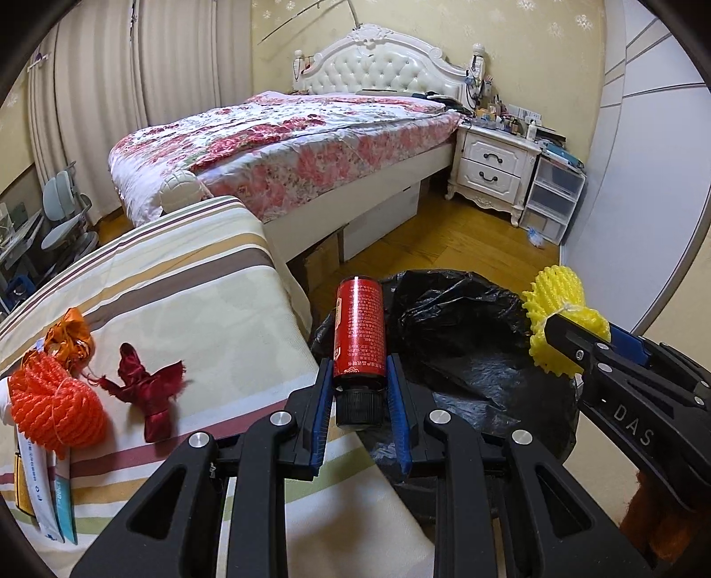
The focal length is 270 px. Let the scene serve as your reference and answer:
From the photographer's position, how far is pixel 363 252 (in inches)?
50.16

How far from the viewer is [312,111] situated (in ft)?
2.948

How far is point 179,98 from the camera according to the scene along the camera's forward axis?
1.658 metres

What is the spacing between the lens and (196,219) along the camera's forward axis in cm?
28.4

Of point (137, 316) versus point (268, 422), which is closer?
point (268, 422)

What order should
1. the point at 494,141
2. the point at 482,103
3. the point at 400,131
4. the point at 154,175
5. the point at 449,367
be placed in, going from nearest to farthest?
the point at 449,367 < the point at 154,175 < the point at 400,131 < the point at 494,141 < the point at 482,103

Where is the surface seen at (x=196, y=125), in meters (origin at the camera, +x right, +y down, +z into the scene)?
(-0.989, -1.059, 1.187)

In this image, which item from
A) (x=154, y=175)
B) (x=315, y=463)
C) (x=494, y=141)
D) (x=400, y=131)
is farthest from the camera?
(x=494, y=141)

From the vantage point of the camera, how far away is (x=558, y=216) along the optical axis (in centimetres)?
132.6

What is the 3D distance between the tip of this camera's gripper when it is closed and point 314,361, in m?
0.041

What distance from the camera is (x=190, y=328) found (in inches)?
6.59

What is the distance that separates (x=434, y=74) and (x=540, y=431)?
7.294 feet

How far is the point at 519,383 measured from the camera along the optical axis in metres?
0.275

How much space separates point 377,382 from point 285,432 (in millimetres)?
47

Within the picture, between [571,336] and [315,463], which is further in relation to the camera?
[571,336]

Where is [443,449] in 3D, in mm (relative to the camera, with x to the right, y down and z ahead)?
(24, 43, 68)

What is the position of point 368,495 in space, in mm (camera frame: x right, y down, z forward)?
(4, 93, 105)

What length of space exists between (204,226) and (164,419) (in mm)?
230

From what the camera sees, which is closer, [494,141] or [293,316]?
[293,316]

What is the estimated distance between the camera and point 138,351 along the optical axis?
5.88 inches

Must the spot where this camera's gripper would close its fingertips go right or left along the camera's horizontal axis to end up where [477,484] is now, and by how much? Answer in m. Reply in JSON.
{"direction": "right", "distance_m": 0.029}

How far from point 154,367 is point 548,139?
208.6 centimetres

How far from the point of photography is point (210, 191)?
1.639ft

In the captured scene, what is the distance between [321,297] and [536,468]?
3.419ft

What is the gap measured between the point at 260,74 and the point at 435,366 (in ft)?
11.455

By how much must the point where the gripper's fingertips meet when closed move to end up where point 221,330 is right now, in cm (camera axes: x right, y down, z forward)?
(-9.4, -1.3, 3.8)

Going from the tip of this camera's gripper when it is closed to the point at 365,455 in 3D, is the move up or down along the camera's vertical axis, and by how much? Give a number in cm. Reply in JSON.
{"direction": "down", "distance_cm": 4.4}
